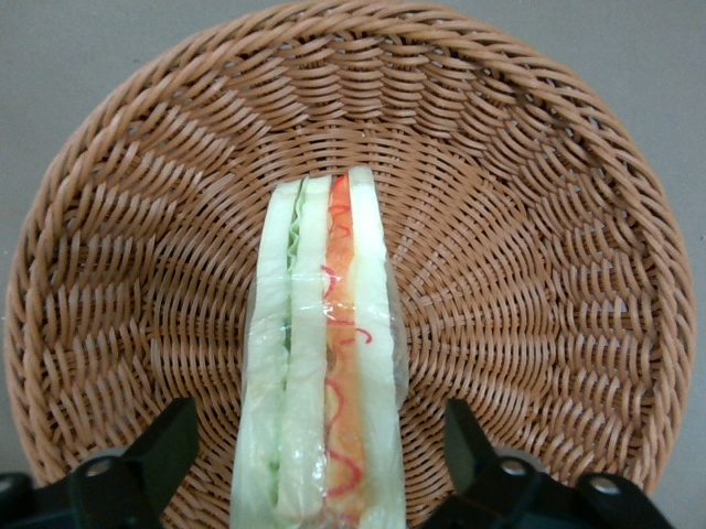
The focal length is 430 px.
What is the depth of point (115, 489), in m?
0.10
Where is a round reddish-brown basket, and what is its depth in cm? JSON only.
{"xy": [519, 244], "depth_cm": 22.0}
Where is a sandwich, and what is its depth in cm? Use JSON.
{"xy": [321, 365], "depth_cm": 13.4}
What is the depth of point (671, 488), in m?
0.26
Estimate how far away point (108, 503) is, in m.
0.09
